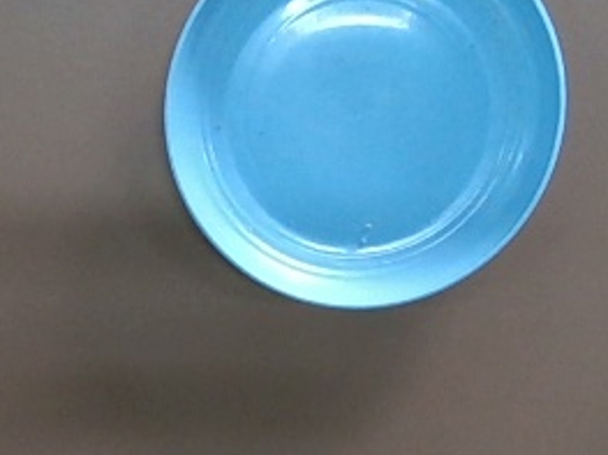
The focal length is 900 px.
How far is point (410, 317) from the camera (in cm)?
50.0
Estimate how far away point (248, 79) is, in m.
0.461
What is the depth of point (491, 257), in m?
0.458
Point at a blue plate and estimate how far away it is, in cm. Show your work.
Pixel: (366, 88)
Endpoints: (167, 106), (565, 106)
Span in the image = 565 - 167 = 398 px
Real span ≈ 19.7 cm
Distance = focal length * real span / span in the image = 900 * 19.7 / 398 = 44.5 cm
